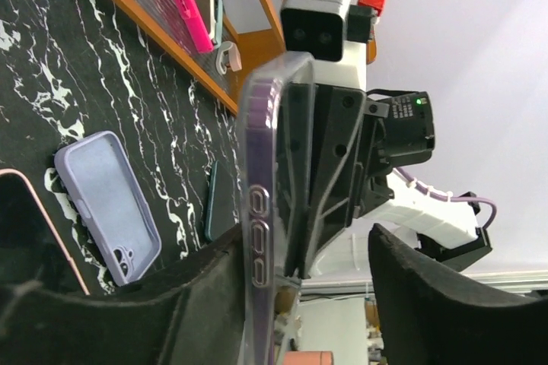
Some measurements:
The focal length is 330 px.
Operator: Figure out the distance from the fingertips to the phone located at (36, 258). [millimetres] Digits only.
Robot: 229
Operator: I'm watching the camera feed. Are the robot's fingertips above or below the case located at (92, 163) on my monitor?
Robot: below
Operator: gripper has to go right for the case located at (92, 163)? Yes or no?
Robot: no
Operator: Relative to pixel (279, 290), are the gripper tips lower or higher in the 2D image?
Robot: higher
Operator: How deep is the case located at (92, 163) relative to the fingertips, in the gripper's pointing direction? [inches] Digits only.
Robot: 5.2
